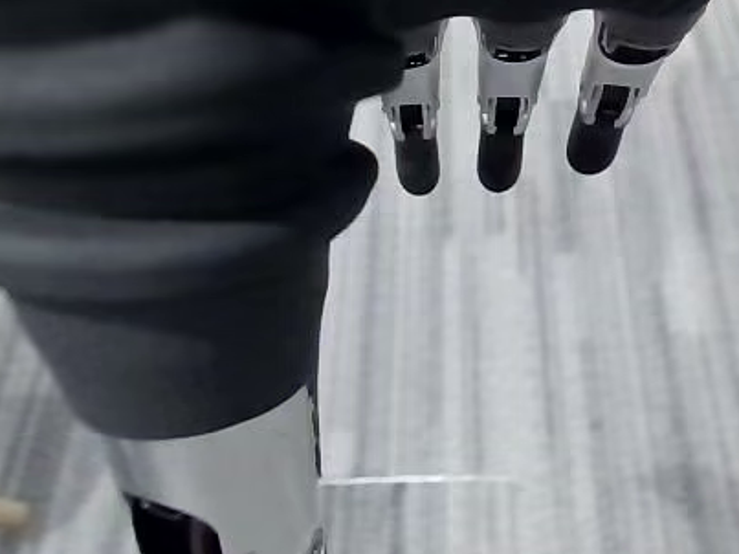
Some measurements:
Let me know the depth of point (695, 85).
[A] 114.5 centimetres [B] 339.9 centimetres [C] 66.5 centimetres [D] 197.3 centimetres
C

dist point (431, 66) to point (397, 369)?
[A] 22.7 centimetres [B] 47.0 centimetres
B

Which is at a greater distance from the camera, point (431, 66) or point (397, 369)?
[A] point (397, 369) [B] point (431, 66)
A

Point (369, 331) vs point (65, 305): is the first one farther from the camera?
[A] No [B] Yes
B

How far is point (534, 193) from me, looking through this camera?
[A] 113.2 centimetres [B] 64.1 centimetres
B

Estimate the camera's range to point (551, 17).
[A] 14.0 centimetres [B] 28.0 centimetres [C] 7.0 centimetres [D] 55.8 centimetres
C

